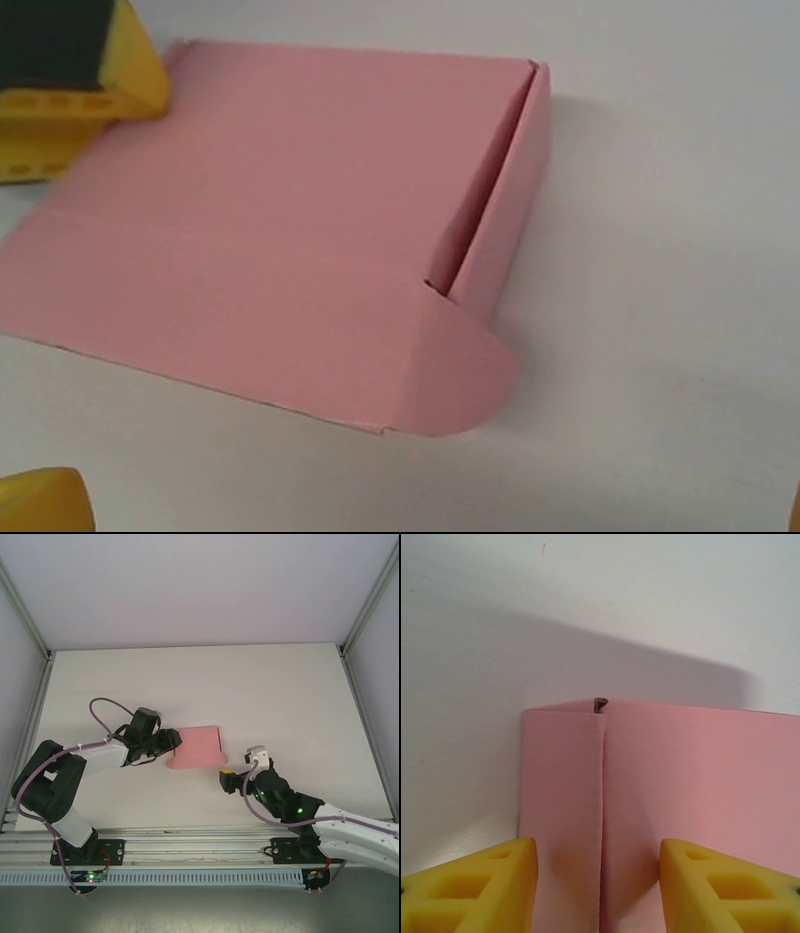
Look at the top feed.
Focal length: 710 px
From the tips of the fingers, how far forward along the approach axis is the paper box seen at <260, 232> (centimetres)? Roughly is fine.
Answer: 11cm
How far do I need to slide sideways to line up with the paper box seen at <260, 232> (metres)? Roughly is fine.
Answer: Left: 0.05m
